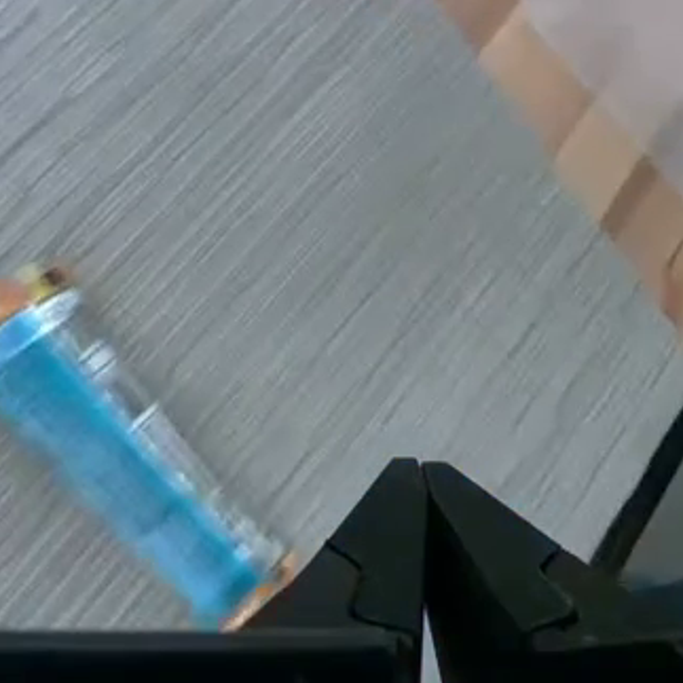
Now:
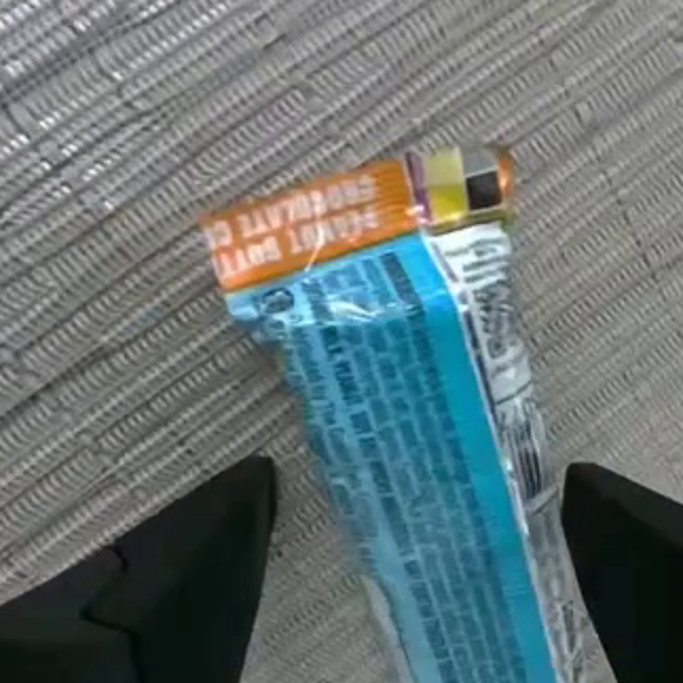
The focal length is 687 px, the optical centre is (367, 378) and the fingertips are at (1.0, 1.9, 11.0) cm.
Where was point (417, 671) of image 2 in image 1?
[129, 527]
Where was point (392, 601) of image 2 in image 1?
[90, 493]
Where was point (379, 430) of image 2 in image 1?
[36, 402]
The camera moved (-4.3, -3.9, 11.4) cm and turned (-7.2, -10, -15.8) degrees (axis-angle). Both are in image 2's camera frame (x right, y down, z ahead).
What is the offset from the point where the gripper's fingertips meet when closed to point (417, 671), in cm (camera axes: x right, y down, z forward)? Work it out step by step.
Same point in image 1: (129, 527)
Lens distortion: small
With the camera's turn undone = (129, 527) rotated by (7.2, 10, 15.8) degrees = (240, 385)
Shift in y = 385 - 671 = -286 px
Pixels from centre = 385 - 378 = 7 px
Depth = (focal length * move down - pixels from centre * move ahead) / shift = (687 * (-3.9) - 7 * 11.4) / (-286) = (-2679.3 - 79.8) / (-286) = -2759.1 / (-286) = 9.6 cm
Right of the camera = (x - centre x) * depth / focal length = (417 - 367) * 9.6 / 687 = 0.7 cm
Down from the camera = (y - centre y) * depth / focal length = (671 - 378) * 9.6 / 687 = 4.1 cm
Offset = (right, down, depth) - fingertips = (0.7, 4.1, 9.6) - (1.0, 1.9, 11.0) = (-0.3, 2.2, -1.4) cm
Is that point where the fingertips would close? maybe
